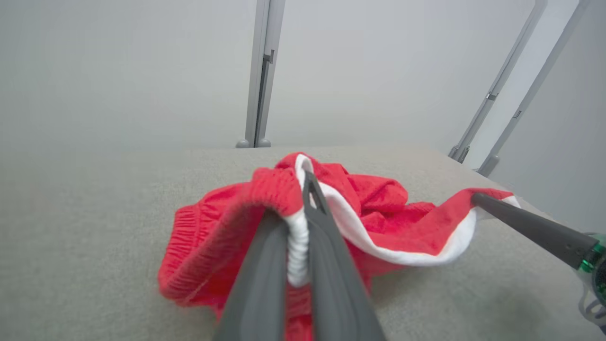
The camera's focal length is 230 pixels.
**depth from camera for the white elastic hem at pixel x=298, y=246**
The z-distance from the camera to the white elastic hem at pixel x=298, y=246 is 7.1 centimeters.

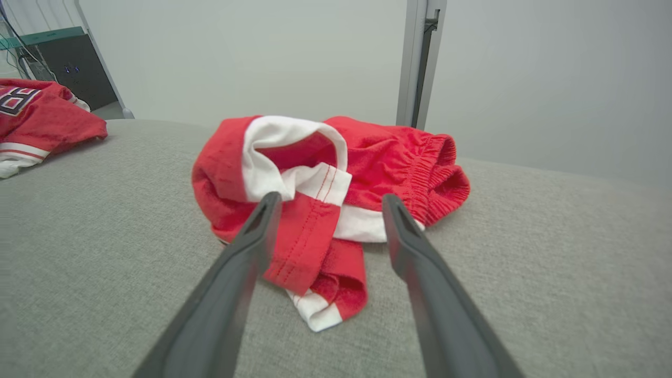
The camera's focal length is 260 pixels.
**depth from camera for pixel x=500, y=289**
The z-distance from the camera to pixel x=500, y=289 is 14.8 centimeters.

